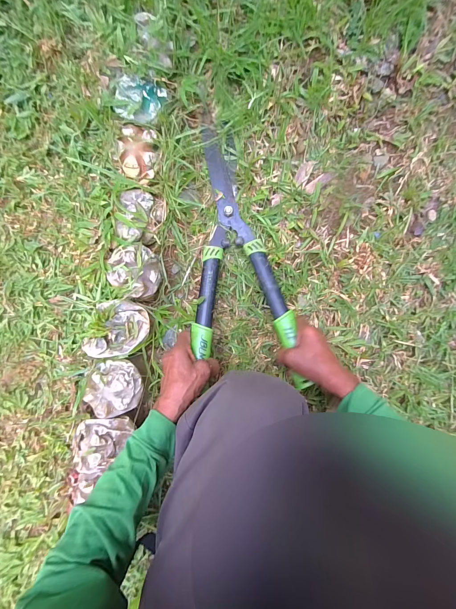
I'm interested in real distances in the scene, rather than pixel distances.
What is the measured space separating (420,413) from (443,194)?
0.41 meters

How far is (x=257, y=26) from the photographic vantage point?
0.48 meters

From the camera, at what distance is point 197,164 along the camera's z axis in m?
0.50

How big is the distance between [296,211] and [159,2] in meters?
0.42

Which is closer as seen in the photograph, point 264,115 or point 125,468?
point 125,468

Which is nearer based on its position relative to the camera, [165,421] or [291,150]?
[165,421]

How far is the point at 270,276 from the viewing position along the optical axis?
0.48 m

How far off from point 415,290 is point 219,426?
1.443ft

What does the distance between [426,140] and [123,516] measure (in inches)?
29.00

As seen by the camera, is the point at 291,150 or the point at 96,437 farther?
the point at 291,150

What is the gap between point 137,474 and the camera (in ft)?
1.13

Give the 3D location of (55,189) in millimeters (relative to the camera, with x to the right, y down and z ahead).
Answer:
(-297, -198, 467)

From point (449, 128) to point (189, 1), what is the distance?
1.666ft

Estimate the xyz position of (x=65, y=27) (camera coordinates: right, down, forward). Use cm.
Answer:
(-27.6, -47.1, 46.2)

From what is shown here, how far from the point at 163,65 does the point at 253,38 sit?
17.8 cm

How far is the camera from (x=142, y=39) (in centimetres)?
44.4

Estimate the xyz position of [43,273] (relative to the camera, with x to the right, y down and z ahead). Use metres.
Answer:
(-0.319, -0.053, 0.469)

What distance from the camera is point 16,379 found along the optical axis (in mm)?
476

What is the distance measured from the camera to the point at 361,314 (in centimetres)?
51.2

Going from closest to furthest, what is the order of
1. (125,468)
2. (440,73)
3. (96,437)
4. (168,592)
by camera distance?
1. (168,592)
2. (125,468)
3. (96,437)
4. (440,73)

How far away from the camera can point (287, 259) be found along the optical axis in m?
0.52

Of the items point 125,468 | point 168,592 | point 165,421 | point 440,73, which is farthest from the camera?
point 440,73

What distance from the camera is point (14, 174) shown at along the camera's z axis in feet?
1.53
